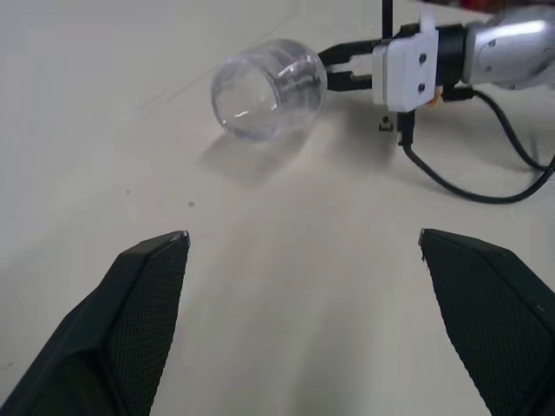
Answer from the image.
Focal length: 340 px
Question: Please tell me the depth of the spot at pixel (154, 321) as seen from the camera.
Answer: About 75 mm

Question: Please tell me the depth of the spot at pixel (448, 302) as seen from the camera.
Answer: About 87 mm

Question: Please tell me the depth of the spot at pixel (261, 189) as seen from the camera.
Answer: About 280 mm

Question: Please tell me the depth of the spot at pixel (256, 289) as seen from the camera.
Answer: About 217 mm

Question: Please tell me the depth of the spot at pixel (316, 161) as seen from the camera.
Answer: About 307 mm

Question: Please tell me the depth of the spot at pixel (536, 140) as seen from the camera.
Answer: About 334 mm

